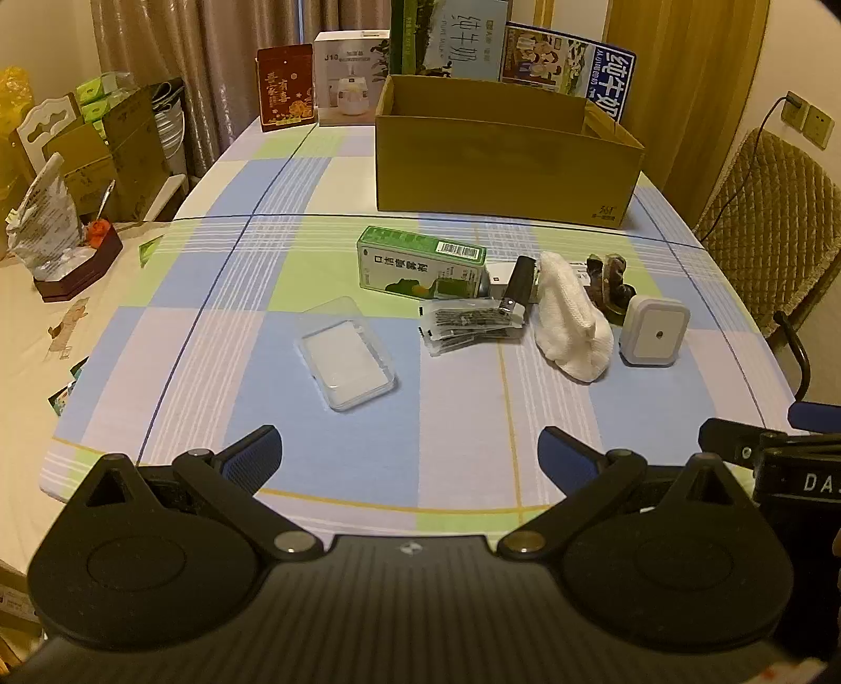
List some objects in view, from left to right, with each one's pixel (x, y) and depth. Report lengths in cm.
- brown cardboard box: [133, 156], 94.8 cm
- clear plastic case: [350, 366], 32.6 cm
- green and white box: [392, 261], 35.5 cm
- small plastic packet: [436, 348], 33.8 cm
- brown cardboard box: [443, 144], 40.7 cm
- small plastic packet: [443, 319], 33.4 cm
- white sock: [570, 331], 29.9 cm

